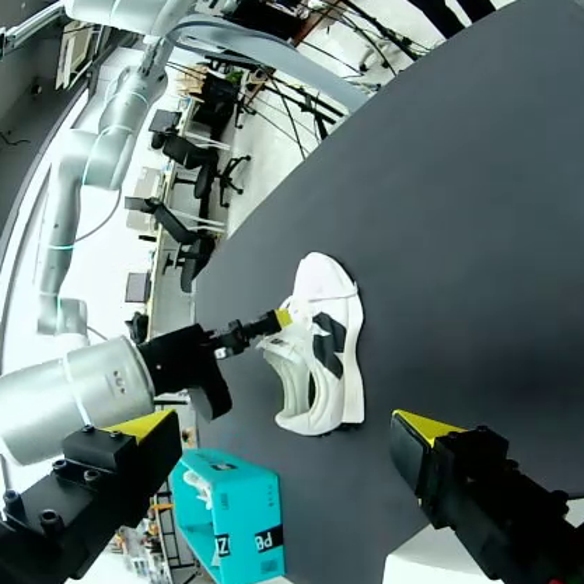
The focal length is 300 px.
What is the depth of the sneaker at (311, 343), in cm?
43.9
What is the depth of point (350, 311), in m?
0.432
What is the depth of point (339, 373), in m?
0.406
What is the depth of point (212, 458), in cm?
71.3
